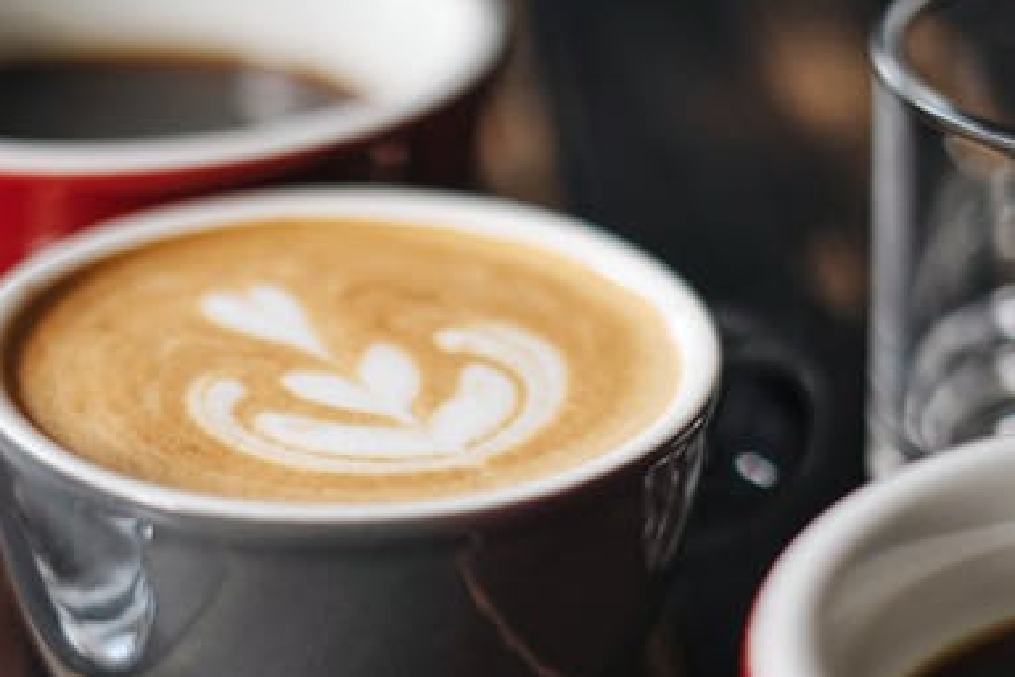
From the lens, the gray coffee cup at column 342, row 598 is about 44.6 cm away.
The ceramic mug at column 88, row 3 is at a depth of 62.3 cm.
